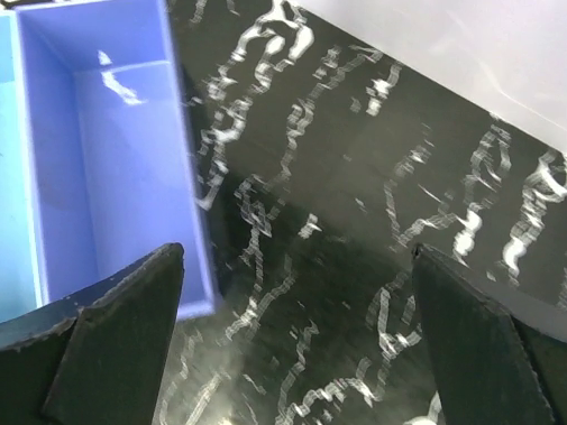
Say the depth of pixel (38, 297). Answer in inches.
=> 8.0 inches
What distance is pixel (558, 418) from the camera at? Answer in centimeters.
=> 6.4 centimeters
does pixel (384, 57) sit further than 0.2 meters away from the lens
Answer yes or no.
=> yes
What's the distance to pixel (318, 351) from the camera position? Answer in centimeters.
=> 27.3 centimeters
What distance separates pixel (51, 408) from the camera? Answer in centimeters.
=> 7.4 centimeters
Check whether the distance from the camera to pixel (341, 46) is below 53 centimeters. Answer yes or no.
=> yes
